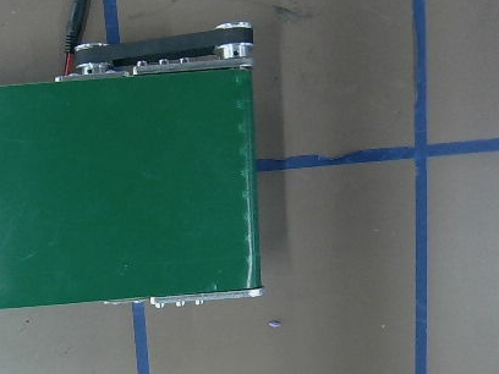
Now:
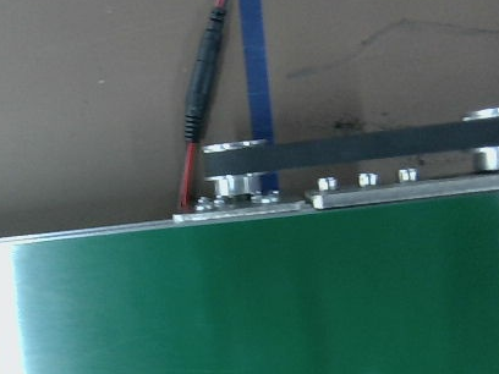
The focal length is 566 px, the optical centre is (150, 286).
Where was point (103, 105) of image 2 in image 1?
[14, 26]
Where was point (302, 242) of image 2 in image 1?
[127, 94]
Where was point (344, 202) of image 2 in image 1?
[147, 71]
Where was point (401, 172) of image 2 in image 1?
[181, 59]
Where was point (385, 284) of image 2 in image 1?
[172, 119]
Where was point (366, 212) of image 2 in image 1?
[160, 77]
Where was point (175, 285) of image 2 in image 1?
[55, 117]
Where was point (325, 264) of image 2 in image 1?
[139, 107]
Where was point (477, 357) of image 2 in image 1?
[221, 163]
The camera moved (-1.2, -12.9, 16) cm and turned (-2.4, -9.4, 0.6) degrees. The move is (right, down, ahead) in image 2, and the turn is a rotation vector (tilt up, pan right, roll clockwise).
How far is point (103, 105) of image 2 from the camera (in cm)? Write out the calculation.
Same point in image 1: (14, 26)
Lens distortion: small
With the camera's turn undone = (14, 26) rotated by (2.4, 9.4, -0.6) degrees = (105, 5)
Parallax in y = 5 - 105 = -100 px
Pixels from centre = 5 - 286 = -281 px
Depth = (focal length * move down - pixels from centre * move ahead) / parallax = (566 * (-12.9) - (-281) * 16) / (-100) = (-7301.4 - (-4496)) / (-100) = -2805.4 / (-100) = 28.1 cm
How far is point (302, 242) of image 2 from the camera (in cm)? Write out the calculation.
Same point in image 1: (127, 94)
Lens distortion: small
With the camera's turn undone = (127, 94) rotated by (2.4, 9.4, -0.6) degrees = (218, 66)
Parallax in y = 66 - 242 = -176 px
Pixels from centre = 66 - 286 = -220 px
Depth = (focal length * move down - pixels from centre * move ahead) / parallax = (566 * (-12.9) - (-220) * 16) / (-176) = (-7301.4 - (-3520)) / (-176) = -3781.4 / (-176) = 21.5 cm
